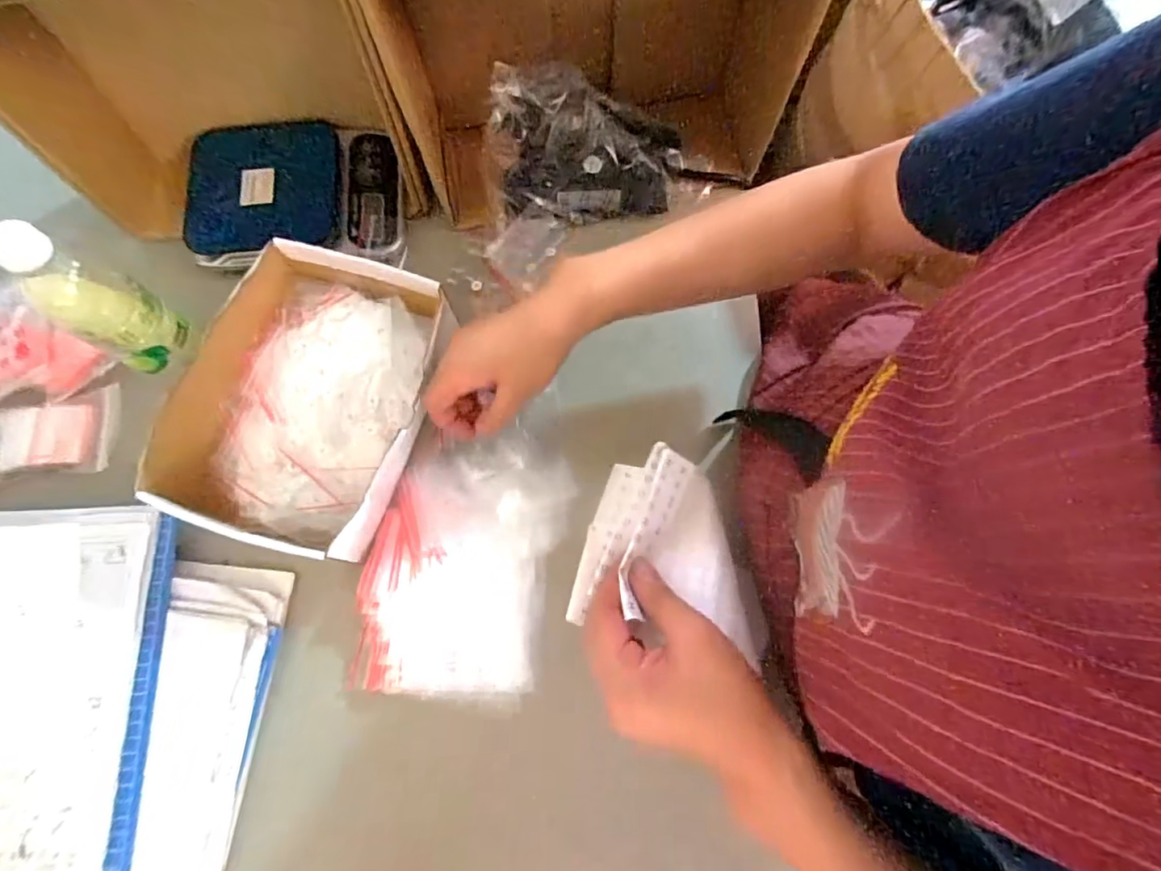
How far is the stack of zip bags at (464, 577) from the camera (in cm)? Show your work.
Edge pixels: (518, 423), (456, 699)
Real size ≈ 22.8 cm
Size in pixels = √((518 − 456)² + (699 − 423)²) = 283 px
Focal length ≈ 540 px
Depth = focal length × real size ÷ size in pixels = 540 × 22.8 ÷ 283 = 43.5 cm
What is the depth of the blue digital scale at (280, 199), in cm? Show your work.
Edge pixels: (184, 199), (402, 190)
Real size ≈ 21.2 cm
Size in pixels = √((402 − 184)² + (199 − 190)²) = 218 px
Depth = focal length × real size ÷ size in pixels = 540 × 21.2 ÷ 218 = 52.5 cm
